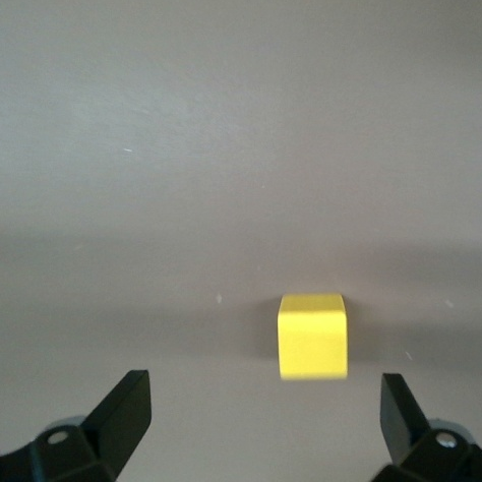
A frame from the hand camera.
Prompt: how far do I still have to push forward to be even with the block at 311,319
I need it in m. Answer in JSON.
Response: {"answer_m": 0.112}

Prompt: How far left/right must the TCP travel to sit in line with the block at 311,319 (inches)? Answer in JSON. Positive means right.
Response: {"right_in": 0.9}

